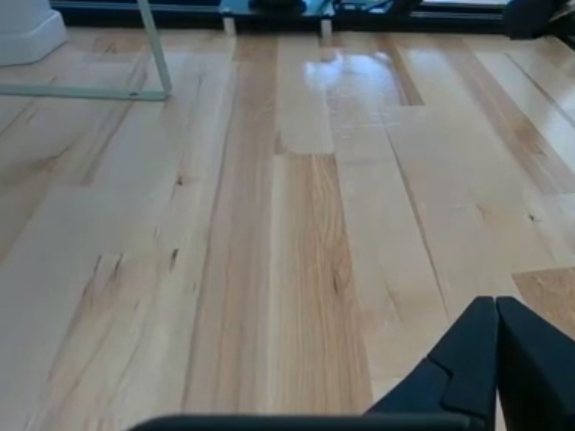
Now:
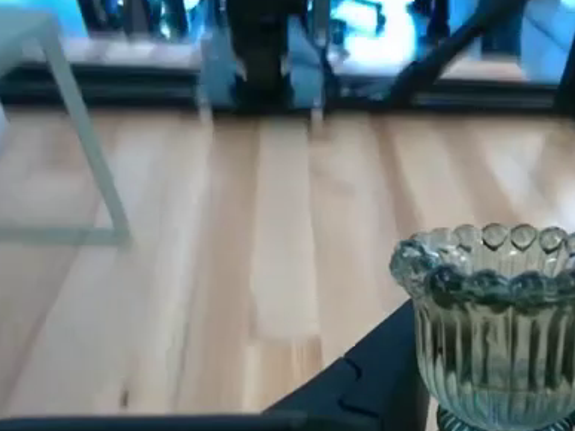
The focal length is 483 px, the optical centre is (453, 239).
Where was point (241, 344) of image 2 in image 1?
[270, 156]
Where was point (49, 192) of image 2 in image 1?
[104, 71]
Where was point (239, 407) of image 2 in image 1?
[271, 188]
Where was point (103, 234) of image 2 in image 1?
[152, 94]
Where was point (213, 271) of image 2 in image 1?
[243, 117]
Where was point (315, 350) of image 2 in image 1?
[331, 160]
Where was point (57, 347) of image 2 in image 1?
[122, 153]
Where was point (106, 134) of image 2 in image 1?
[146, 39]
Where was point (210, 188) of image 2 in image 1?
[237, 71]
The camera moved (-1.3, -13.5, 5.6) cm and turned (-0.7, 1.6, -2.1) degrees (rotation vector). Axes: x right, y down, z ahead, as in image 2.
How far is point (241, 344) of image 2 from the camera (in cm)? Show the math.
Same point in image 1: (270, 156)
Lens distortion: small
Corrected for the turn = (270, 156) rotated by (0.7, -1.6, 2.1) degrees = (257, 142)
Shift in y = 142 - 344 = -202 px
Pixels from centre = 142 - 239 = -97 px
Depth = (focal length × move down - pixels from centre × move ahead) / shift = (483 × (-13.5) - (-97) × 5.6) / (-202) = (-6520.5 - (-543.2)) / (-202) = -5977.3 / (-202) = 29.6 cm
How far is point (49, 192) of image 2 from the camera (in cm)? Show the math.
Same point in image 1: (104, 71)
Lens distortion: too large to triangulate
Depth ≈ 37.0 cm
